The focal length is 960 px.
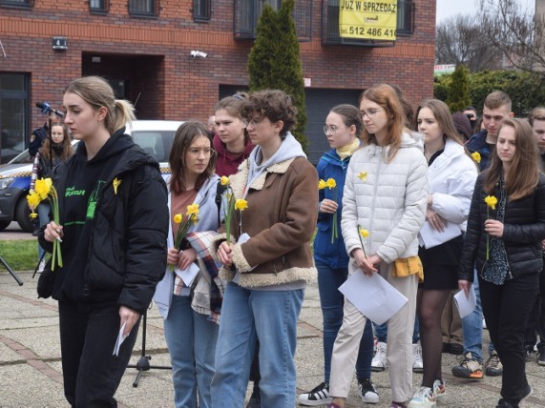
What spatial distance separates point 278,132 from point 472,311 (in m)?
2.57

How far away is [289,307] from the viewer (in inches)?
201

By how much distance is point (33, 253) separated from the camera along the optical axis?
13.6 meters

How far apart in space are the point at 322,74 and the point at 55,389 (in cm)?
2222

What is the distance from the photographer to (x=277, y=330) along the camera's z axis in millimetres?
5036

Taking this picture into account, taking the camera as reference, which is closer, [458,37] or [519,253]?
[519,253]

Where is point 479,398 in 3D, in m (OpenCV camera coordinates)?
(1.44, 1.36, 6.71)

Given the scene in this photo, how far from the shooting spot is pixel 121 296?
13.8 feet

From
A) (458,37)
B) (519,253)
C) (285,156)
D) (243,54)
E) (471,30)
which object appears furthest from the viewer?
(458,37)

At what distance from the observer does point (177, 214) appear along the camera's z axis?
5.43 m

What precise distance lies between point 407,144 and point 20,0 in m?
19.0

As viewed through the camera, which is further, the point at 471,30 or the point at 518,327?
the point at 471,30

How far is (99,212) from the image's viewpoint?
14.1ft

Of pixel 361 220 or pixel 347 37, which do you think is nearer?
pixel 361 220

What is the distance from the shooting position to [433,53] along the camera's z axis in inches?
1177

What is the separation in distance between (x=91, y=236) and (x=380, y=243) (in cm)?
219

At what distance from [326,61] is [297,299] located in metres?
23.4

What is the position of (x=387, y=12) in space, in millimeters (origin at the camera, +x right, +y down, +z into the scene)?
(3312, -5535, 27899)

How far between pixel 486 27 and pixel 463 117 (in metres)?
26.8

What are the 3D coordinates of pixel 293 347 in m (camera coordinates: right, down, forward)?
(0.11, 0.77, 5.15)

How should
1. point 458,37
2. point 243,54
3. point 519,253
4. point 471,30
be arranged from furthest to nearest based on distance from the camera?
point 458,37, point 471,30, point 243,54, point 519,253

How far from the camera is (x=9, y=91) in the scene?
76.5 feet

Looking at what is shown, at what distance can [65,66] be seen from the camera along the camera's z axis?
23569 mm
